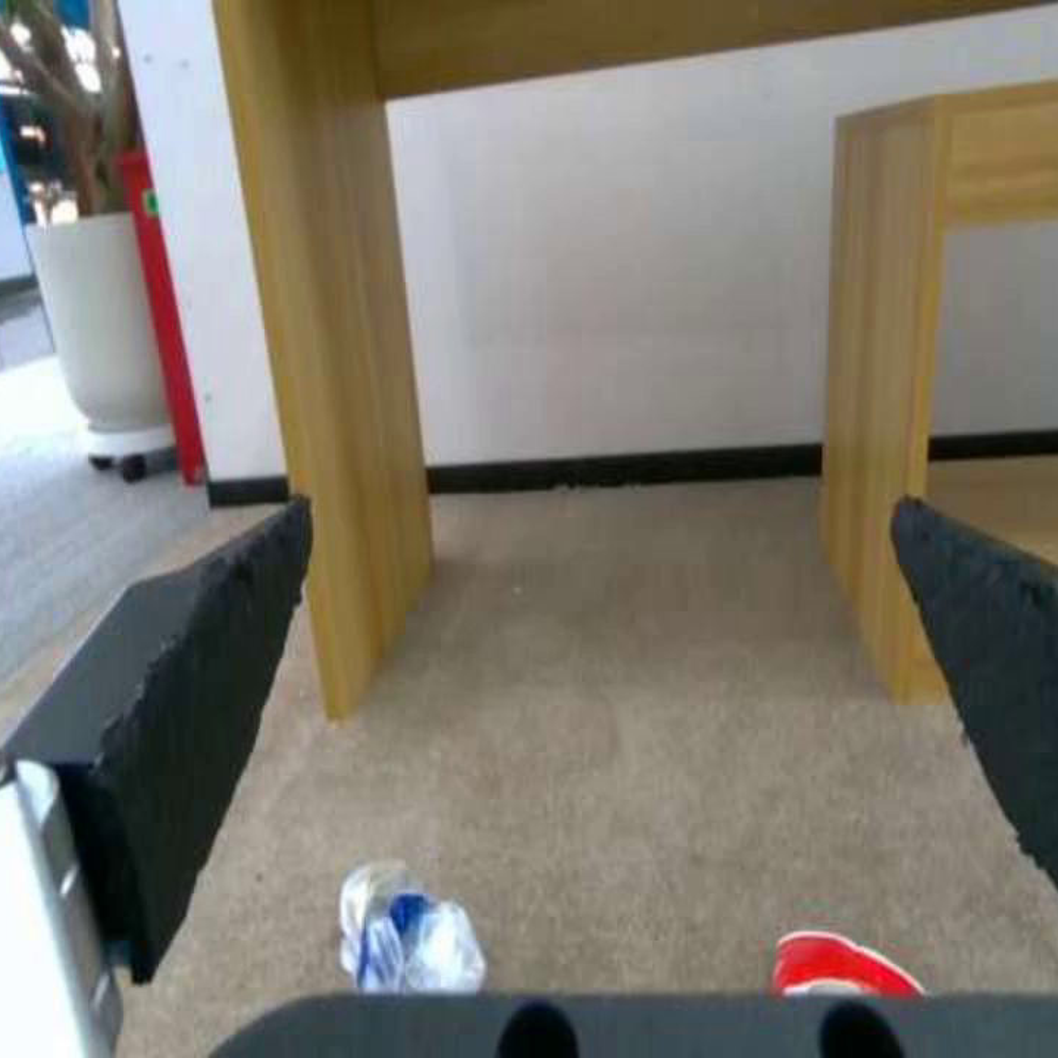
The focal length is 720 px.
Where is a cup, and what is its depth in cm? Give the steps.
Location: (845, 964)
Endpoints: (775, 962), (897, 964)
Apparent span = √((897 − 775)² + (964 − 962)²) = 122 px
Physical span ≈ 8.3 cm
Depth = focal length × physical span / apparent span = 720 × 8.3 / 122 = 49.0 cm
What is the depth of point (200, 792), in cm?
8.8
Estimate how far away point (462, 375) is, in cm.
137.8
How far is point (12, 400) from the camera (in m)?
2.783
